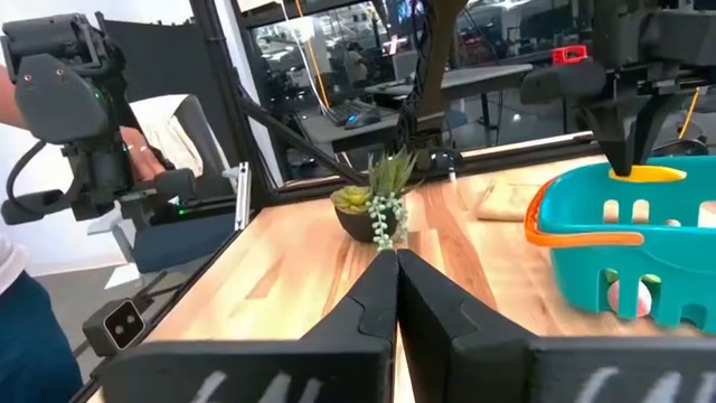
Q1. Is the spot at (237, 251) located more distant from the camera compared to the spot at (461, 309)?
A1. yes

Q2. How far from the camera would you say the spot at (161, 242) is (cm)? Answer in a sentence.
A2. The camera sees the spot at (161, 242) at a depth of 154.5 centimetres.

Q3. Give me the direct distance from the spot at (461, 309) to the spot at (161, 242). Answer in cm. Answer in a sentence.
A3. The spot at (461, 309) and the spot at (161, 242) sit about 173.1 centimetres from each other.

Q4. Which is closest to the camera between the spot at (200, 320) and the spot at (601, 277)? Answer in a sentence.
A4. The nearer to the camera, of the spot at (200, 320) and the spot at (601, 277), is the spot at (601, 277).

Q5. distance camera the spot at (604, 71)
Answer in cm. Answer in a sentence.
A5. Relative to the camera, the spot at (604, 71) sits at a depth of 31.4 centimetres.

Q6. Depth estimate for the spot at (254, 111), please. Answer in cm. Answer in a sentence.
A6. The camera is separated from the spot at (254, 111) by 73.8 centimetres.

